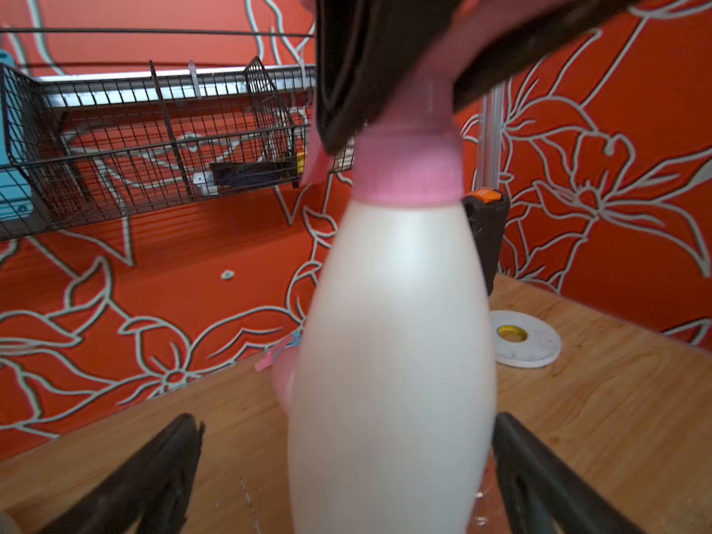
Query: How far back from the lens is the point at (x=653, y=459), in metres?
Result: 0.30 metres
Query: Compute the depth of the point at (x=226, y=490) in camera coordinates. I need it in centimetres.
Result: 31 centimetres
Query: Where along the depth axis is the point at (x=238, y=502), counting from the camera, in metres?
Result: 0.30 metres
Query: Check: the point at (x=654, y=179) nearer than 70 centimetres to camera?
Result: yep
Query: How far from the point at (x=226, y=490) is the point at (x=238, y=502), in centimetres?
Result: 2 centimetres
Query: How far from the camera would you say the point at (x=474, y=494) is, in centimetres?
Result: 9 centimetres
